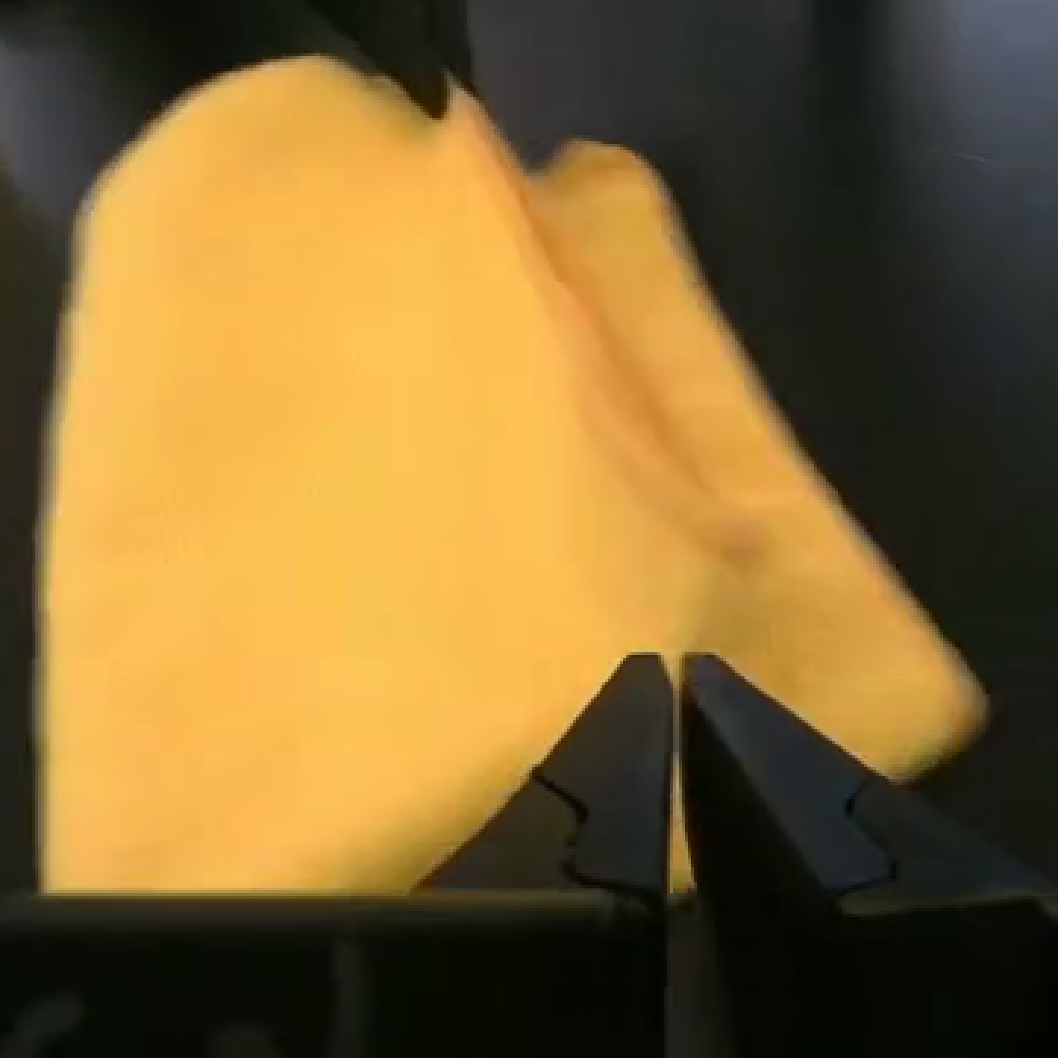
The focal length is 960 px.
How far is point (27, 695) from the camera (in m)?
0.208
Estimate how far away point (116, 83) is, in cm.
36.2
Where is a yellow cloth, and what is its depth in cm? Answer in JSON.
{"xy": [433, 474], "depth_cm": 18.8}
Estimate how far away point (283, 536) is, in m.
0.189
